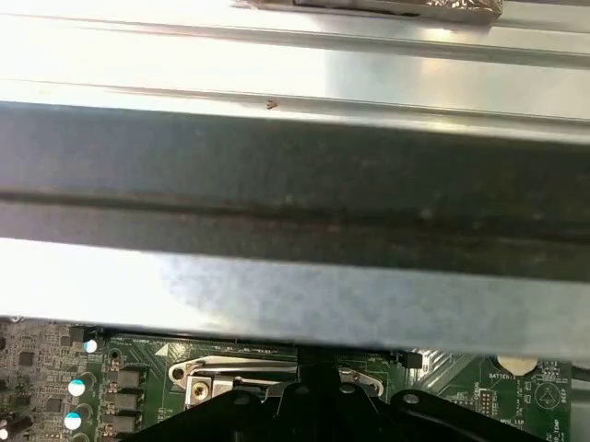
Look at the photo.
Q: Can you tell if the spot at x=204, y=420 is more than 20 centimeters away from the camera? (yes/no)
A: no
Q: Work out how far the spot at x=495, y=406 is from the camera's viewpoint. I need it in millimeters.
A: 174 millimeters
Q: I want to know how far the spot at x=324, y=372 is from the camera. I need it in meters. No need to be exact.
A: 0.13 meters
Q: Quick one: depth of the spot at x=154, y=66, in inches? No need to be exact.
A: 8 inches
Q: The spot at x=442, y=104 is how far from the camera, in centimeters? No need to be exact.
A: 20 centimeters
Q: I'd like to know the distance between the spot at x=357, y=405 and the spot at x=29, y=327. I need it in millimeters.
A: 166 millimeters
